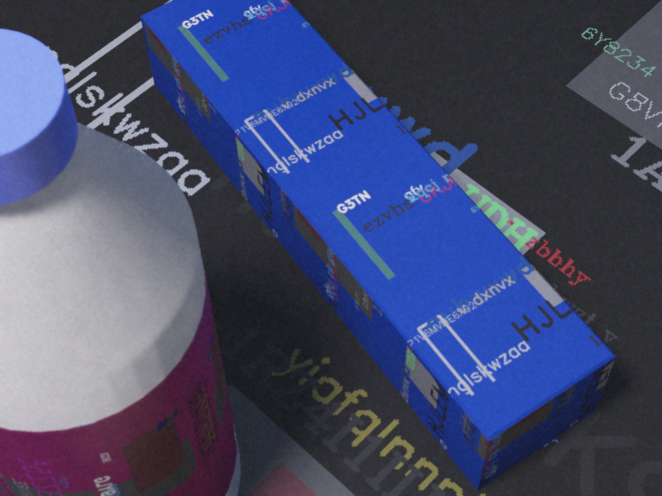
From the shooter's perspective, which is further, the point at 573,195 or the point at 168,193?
the point at 573,195

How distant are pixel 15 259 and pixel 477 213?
0.549 feet

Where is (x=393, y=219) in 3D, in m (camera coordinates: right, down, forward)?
(0.018, -0.008, 0.355)

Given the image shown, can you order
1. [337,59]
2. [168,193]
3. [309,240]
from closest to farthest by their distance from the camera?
[168,193] → [309,240] → [337,59]

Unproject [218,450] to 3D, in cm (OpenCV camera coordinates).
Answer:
(-2.9, 5.1, 30.9)

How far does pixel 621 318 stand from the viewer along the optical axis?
0.377 m

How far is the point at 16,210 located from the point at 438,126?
0.224 metres

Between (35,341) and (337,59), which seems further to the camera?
(337,59)

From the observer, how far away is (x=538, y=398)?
0.323 meters

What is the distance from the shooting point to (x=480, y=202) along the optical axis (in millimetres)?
402

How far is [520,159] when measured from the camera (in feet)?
1.349

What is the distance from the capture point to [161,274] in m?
0.242

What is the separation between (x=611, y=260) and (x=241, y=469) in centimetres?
13.5

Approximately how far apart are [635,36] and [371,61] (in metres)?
0.096

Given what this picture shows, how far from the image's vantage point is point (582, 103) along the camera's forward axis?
42.4 cm

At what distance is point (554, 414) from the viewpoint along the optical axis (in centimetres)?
33.6

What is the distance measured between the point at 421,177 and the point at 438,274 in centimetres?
3.4

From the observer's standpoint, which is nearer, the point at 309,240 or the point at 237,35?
the point at 309,240

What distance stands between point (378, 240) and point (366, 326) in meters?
0.027

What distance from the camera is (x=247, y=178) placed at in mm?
388

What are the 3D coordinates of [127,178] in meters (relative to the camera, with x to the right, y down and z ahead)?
(-0.040, -0.014, 0.240)

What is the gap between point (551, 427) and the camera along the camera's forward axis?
0.344 m

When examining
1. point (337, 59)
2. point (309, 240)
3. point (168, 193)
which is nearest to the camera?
point (168, 193)
